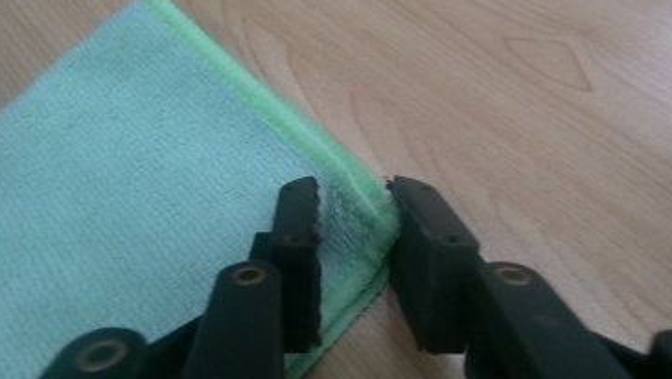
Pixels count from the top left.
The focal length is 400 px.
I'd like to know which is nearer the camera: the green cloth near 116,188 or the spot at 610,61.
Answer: green cloth near 116,188
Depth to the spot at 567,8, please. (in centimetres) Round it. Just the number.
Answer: 14
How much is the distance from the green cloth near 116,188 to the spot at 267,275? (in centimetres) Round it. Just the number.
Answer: 6
